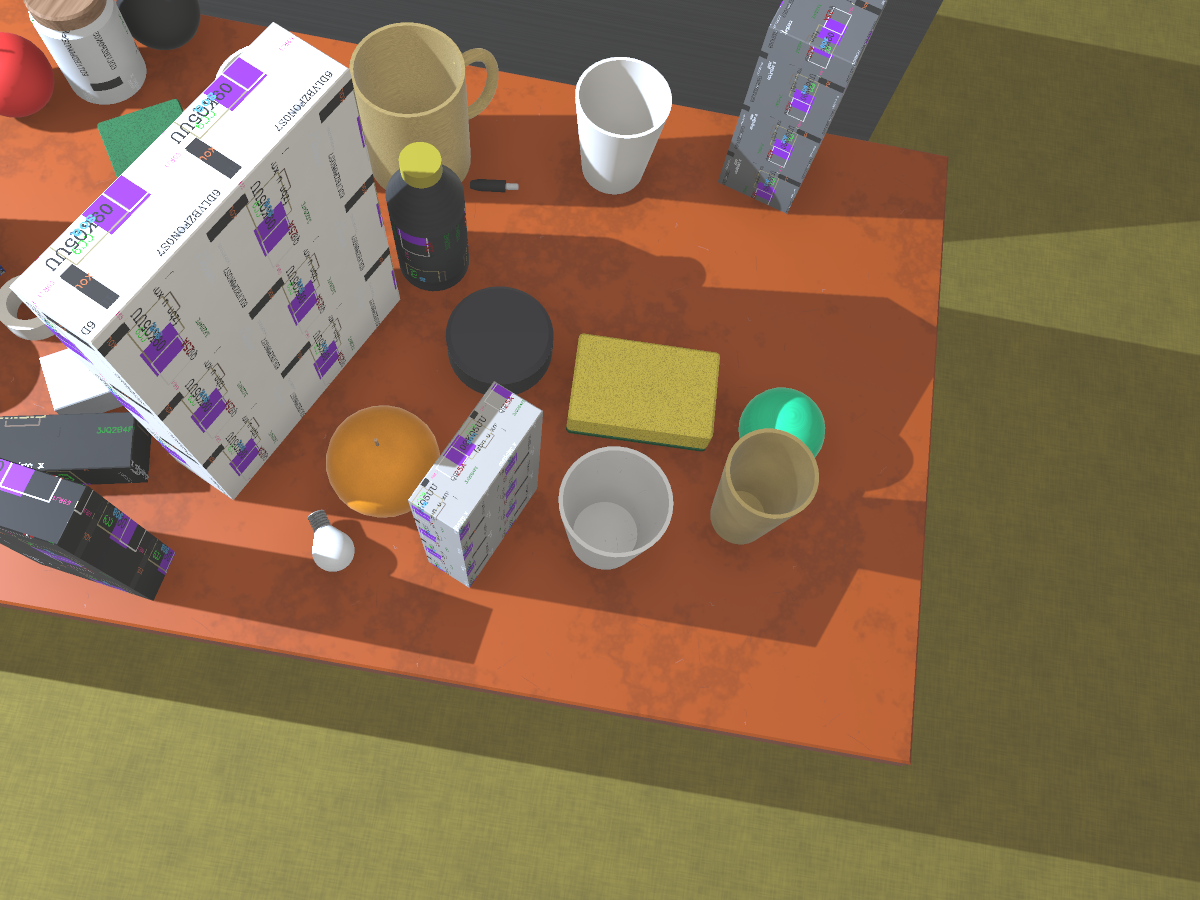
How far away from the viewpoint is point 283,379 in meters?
0.75

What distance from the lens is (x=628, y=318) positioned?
0.87m

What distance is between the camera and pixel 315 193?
640 millimetres

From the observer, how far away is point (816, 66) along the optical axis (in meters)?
0.75

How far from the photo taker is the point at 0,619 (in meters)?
1.34

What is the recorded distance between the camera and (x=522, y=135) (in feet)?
3.03

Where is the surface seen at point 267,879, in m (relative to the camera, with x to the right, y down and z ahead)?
(-0.404, 0.522, 1.268)

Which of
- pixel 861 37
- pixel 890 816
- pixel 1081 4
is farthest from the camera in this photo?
pixel 1081 4

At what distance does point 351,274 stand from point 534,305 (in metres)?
0.15

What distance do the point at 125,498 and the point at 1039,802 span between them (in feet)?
3.88

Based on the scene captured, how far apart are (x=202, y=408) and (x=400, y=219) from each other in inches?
8.15

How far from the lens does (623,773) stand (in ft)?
4.40

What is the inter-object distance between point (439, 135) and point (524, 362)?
19.0 cm

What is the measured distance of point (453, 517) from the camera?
0.63 m

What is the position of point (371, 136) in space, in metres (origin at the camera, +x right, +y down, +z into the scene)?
(-0.181, -0.249, 0.828)

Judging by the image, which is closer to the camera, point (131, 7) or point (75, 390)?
point (75, 390)

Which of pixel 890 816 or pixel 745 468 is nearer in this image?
pixel 745 468

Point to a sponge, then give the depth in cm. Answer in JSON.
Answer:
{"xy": [643, 392], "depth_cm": 81.6}
